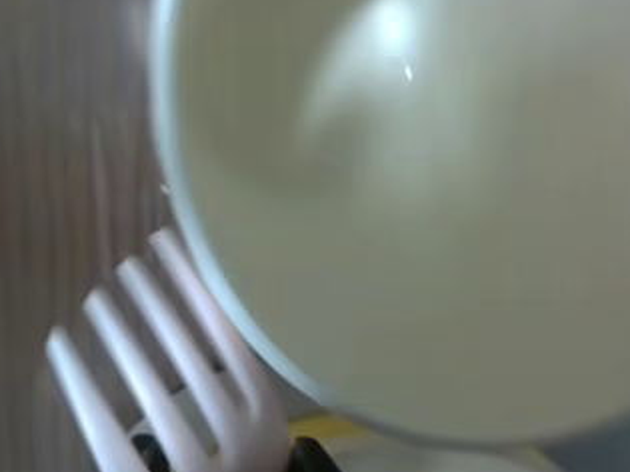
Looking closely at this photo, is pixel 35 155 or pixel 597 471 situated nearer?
pixel 35 155

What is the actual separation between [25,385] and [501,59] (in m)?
0.126

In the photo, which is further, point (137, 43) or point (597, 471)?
point (597, 471)

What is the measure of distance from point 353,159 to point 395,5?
34 mm

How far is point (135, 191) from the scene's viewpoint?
0.460ft

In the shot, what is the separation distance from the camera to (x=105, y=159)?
0.136 meters

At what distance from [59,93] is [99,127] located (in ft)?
0.035

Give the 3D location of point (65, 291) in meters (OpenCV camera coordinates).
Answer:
(-0.056, 0.012, 0.140)

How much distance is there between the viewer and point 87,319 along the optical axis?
143 mm

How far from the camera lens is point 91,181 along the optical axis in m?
0.136

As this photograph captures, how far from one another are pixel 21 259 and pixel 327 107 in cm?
7.5

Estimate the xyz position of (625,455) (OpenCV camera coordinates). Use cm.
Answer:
(9.6, 6.9, 21.7)

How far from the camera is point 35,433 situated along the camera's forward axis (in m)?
0.146

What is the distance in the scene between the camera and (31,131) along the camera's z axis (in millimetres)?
129

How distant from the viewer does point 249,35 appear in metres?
0.137

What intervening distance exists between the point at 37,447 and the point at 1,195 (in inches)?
2.44

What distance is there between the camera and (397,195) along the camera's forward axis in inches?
5.61

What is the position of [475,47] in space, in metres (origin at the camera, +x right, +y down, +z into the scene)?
(0.032, -0.039, 0.141)

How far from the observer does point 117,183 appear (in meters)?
0.138

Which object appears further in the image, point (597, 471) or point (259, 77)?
point (597, 471)
